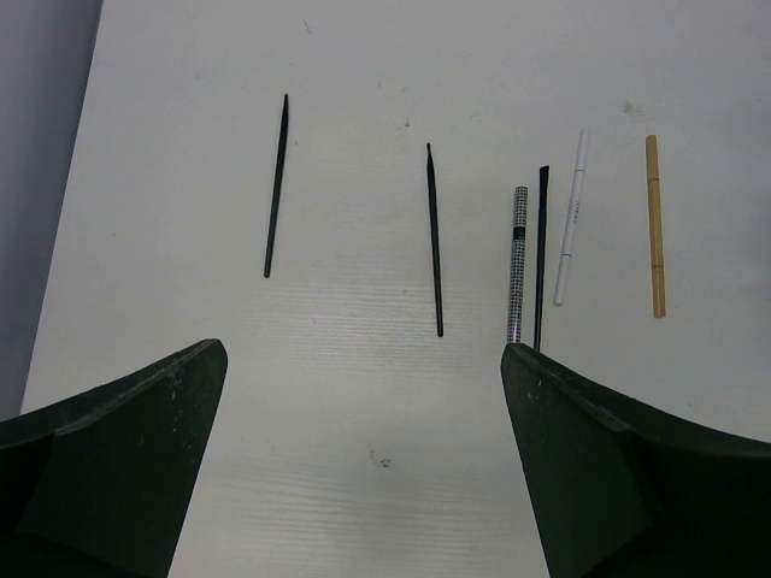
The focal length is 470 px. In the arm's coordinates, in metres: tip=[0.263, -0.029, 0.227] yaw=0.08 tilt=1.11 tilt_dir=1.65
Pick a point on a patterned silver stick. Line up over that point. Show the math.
Patterned silver stick: at (521, 195)
Spot straight below the gripper: (376, 382)
Gap right in the picture: about 0.115 m
Gap up in the picture: about 0.146 m
Picture right, in the arm's axes = (cos(yaw), sin(yaw)) = (cos(0.08), sin(0.08)) = (0.997, 0.080)
Picture up, in the arm's axes = (-sin(yaw), cos(yaw)) = (-0.080, 0.997)
Move = gap right * picture right + gap up * picture up = 0.115 * (0.997, 0.080) + 0.146 * (-0.080, 0.997) = (0.103, 0.155) m
New position = tip + move = (0.263, -0.029) + (0.103, 0.155) = (0.366, 0.126) m
Length of the move = sqrt(0.103^2 + 0.155^2) = 0.186 m
Lined up to begin with (within 0.02 m)? 0.186 >= 0.02, so no
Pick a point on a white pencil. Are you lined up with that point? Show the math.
White pencil: at (580, 174)
Spot straight below the gripper: (376, 382)
Gap right in the picture: about 0.166 m
Gap up in the picture: about 0.166 m
Picture right, in the arm's axes = (cos(yaw), sin(yaw)) = (cos(0.08), sin(0.08)) = (0.997, 0.080)
Picture up, in the arm's axes = (-sin(yaw), cos(yaw)) = (-0.080, 0.997)
Move = gap right * picture right + gap up * picture up = 0.166 * (0.997, 0.080) + 0.166 * (-0.080, 0.997) = (0.152, 0.179) m
New position = tip + move = (0.263, -0.029) + (0.152, 0.179) = (0.415, 0.150) m
Length of the move = sqrt(0.152^2 + 0.179^2) = 0.235 m
Lined up (within 0.02 m)? 0.235 >= 0.02, so no
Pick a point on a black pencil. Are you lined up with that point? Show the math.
Black pencil: at (284, 113)
Spot straight below the gripper: (376, 382)
Gap right in the picture: about -0.079 m
Gap up in the picture: about 0.225 m
Picture right, in the arm's axes = (cos(yaw), sin(yaw)) = (cos(0.08), sin(0.08)) = (0.997, 0.080)
Picture up, in the arm's axes = (-sin(yaw), cos(yaw)) = (-0.080, 0.997)
Move = gap right * picture right + gap up * picture up = -0.079 * (0.997, 0.080) + 0.225 * (-0.080, 0.997) = (-0.097, 0.218) m
New position = tip + move = (0.263, -0.029) + (-0.097, 0.218) = (0.166, 0.189) m
Length of the move = sqrt((-0.097)^2 + 0.218^2) = 0.239 m
Lined up (within 0.02 m)? 0.239 >= 0.02, so no
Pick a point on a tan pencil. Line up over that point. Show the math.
Tan pencil: at (652, 145)
Spot straight below the gripper: (376, 382)
Gap right in the picture: about 0.227 m
Gap up in the picture: about 0.192 m
Picture right, in the arm's axes = (cos(yaw), sin(yaw)) = (cos(0.08), sin(0.08)) = (0.997, 0.080)
Picture up, in the arm's axes = (-sin(yaw), cos(yaw)) = (-0.080, 0.997)
Move = gap right * picture right + gap up * picture up = 0.227 * (0.997, 0.080) + 0.192 * (-0.080, 0.997) = (0.211, 0.210) m
New position = tip + move = (0.263, -0.029) + (0.211, 0.210) = (0.474, 0.181) m
Length of the move = sqrt(0.211^2 + 0.210^2) = 0.298 m
Lined up to begin with (within 0.02 m)? 0.298 >= 0.02, so no
